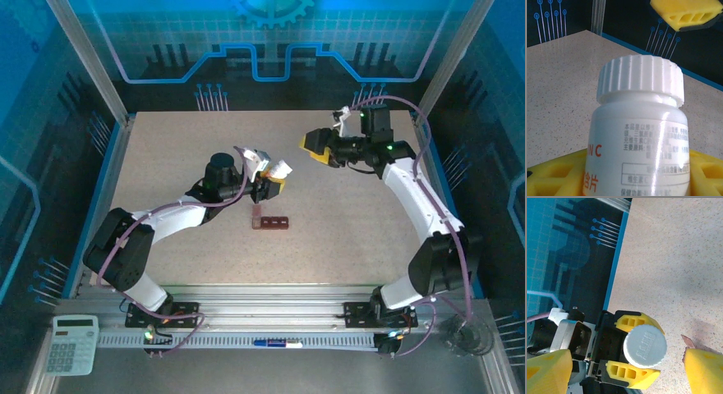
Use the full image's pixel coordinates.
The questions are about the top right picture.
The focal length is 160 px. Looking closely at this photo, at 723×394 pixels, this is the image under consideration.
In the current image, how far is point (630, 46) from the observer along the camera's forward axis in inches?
27.74

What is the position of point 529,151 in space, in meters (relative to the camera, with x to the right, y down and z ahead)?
(-0.161, 0.090, 0.274)

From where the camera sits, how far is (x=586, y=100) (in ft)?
1.273

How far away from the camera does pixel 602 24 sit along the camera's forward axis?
725mm

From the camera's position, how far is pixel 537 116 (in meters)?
0.329

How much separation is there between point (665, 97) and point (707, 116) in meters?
0.435

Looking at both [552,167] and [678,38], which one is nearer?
[552,167]

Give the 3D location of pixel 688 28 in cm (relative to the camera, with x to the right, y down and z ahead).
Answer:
(5.8, -6.4, 14.2)

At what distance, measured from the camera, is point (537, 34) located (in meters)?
0.518

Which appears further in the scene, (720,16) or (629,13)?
(629,13)

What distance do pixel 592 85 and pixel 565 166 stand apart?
374 mm

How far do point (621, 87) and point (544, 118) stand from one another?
1.036 feet

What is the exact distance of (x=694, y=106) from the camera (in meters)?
0.455

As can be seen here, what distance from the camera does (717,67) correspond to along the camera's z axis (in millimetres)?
579

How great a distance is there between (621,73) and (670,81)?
0.020 metres

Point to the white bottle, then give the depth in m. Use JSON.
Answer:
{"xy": [641, 134], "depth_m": 0.054}

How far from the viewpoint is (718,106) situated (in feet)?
1.576

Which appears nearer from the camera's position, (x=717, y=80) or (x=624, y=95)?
(x=624, y=95)
